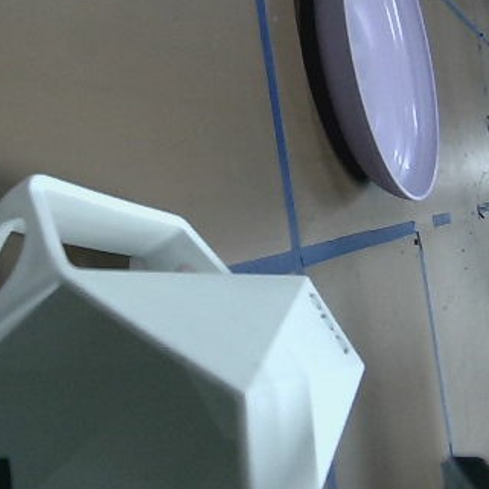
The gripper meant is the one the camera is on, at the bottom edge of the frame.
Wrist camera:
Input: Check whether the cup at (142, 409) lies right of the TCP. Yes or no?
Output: No
